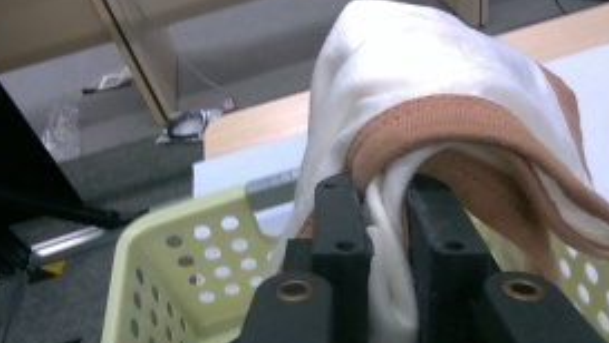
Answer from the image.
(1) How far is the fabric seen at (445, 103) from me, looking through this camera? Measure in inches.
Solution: 3.7 in
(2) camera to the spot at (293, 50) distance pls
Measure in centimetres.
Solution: 199.0 cm
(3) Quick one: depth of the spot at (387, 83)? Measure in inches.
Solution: 4.2 in
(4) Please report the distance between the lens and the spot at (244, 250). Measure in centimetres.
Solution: 26.5 cm
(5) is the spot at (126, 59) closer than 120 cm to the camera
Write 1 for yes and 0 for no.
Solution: 0
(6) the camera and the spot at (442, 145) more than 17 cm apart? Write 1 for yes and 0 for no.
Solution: 0
